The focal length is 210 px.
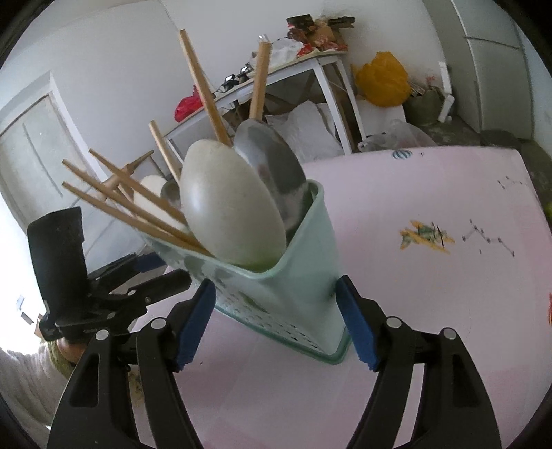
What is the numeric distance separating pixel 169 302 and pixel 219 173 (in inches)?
12.22

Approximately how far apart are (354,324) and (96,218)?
2096 millimetres

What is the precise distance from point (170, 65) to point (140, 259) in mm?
2502

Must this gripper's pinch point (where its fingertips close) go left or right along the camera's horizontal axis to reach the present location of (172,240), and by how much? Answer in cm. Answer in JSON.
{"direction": "left", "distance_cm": 5.4}

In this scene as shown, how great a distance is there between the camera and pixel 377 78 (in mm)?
1045

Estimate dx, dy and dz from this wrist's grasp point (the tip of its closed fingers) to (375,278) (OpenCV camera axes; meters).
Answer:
(0.104, 0.015, 0.067)

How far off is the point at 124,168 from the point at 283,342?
1.881 ft

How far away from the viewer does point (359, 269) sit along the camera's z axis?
0.213 metres

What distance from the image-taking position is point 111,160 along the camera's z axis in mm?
1317

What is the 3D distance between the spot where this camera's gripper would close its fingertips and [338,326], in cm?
6.2

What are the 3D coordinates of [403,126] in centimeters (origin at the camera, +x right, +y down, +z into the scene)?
(71.3, -55.9, 90.6)

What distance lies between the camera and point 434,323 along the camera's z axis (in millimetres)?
132

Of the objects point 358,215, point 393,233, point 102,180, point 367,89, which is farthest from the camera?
point 102,180

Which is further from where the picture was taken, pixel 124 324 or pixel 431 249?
pixel 431 249

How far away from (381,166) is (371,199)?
0.092 meters

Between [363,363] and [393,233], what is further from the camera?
[393,233]

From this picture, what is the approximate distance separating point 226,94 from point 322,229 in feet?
3.103

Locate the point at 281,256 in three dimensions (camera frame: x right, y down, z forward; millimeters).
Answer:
(3, 11, 85)

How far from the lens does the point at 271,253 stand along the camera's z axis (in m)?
0.083

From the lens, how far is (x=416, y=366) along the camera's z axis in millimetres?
115

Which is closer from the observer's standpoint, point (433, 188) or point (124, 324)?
point (124, 324)

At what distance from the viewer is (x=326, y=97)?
695mm

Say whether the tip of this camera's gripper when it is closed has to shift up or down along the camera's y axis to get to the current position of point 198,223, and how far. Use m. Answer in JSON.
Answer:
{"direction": "up", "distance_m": 0.039}

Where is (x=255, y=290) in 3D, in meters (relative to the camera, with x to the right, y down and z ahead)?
(-0.008, 0.026, 0.088)

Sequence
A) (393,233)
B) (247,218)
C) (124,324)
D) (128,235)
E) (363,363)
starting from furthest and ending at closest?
(128,235)
(393,233)
(363,363)
(124,324)
(247,218)

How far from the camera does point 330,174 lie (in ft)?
1.234

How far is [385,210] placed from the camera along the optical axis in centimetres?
25.4
